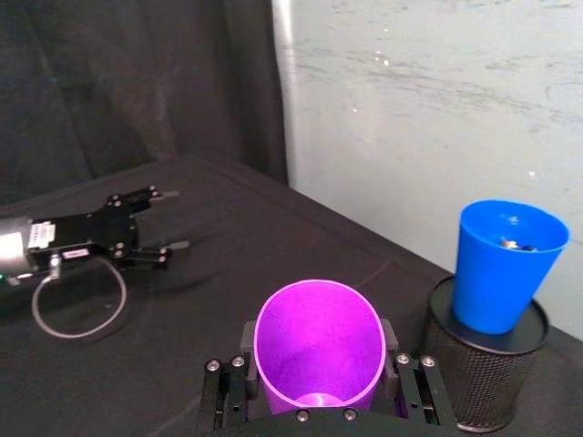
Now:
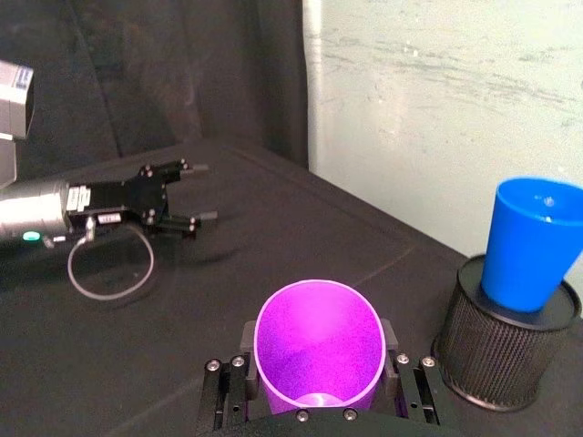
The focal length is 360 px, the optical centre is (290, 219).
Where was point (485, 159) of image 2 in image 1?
[459, 166]
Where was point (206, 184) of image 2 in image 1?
[181, 203]
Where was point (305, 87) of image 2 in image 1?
[280, 98]
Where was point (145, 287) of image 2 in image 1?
[117, 321]
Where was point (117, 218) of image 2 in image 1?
[85, 253]
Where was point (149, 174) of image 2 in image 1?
[117, 204]
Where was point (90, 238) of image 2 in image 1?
[56, 275]
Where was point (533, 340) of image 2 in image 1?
[504, 363]
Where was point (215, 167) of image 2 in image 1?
[190, 185]
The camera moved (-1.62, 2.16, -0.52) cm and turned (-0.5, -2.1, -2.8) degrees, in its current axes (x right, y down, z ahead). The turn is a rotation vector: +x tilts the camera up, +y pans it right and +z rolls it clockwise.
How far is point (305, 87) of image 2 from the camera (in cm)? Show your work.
Same point in image 1: (280, 98)
Lens distortion: small
Without the rotation = (280, 98) rotated by (0.5, 2.1, 2.8) degrees = (299, 94)
Shift in y = 94 − 87 = 7 px, too small to triangulate
Depth ≈ 95.9 cm
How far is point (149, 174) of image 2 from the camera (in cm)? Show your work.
Same point in image 1: (117, 204)
Lens distortion: small
Without the rotation = (117, 204) rotated by (0.5, 2.1, 2.8) degrees = (134, 193)
Shift in y = 193 − 174 = 19 px
Pixels from centre = 193 − 219 = -26 px
Depth = (focal length × move down − pixels from centre × move ahead) ÷ shift = (360 × 2.16 − (-26) × (-0.52)) ÷ 19 = (777.6 − 13.52) ÷ 19 = 764.08 ÷ 19 = 40.2 cm
